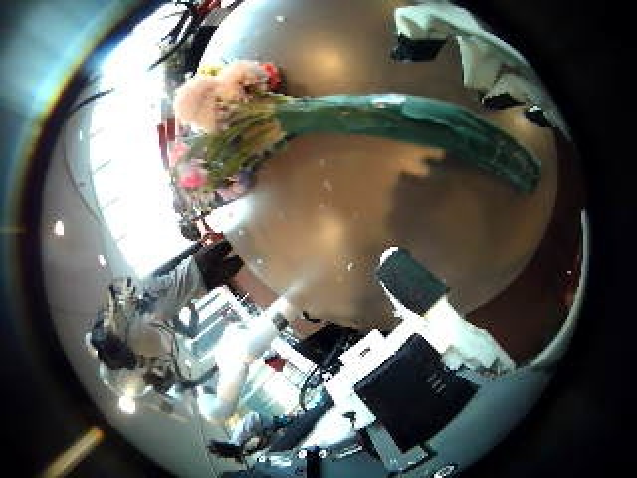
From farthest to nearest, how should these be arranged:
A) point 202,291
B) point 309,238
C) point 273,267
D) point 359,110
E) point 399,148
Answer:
point 202,291 > point 273,267 > point 309,238 > point 399,148 > point 359,110

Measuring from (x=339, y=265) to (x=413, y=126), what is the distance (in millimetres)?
215

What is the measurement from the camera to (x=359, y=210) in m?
0.182

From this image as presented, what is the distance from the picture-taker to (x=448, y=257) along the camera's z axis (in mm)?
134

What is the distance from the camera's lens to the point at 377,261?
199 mm

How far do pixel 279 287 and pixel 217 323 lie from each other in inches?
215.39

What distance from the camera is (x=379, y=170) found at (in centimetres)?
14.5

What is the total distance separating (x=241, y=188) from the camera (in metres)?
0.244

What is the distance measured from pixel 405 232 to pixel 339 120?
0.135 meters

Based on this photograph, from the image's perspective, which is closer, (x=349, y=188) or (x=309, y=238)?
(x=349, y=188)

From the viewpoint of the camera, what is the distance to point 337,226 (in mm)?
213

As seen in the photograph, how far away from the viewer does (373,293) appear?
0.756 ft

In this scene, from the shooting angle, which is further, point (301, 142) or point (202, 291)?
point (202, 291)

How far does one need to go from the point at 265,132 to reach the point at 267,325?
1.648ft

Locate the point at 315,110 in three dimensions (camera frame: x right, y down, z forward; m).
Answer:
(0.002, -0.110, 0.108)

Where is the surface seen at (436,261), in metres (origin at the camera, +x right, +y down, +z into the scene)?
(0.147, 0.031, 0.146)

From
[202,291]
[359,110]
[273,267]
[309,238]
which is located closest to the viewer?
[359,110]

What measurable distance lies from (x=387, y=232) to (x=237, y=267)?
1478 millimetres

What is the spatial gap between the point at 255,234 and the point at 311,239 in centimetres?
19.4

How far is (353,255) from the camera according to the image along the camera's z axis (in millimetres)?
221

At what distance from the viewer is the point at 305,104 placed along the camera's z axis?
0.110 metres

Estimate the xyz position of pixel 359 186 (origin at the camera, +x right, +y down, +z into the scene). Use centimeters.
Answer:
(5.4, -5.8, 16.7)

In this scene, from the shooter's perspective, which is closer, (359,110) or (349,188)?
(359,110)
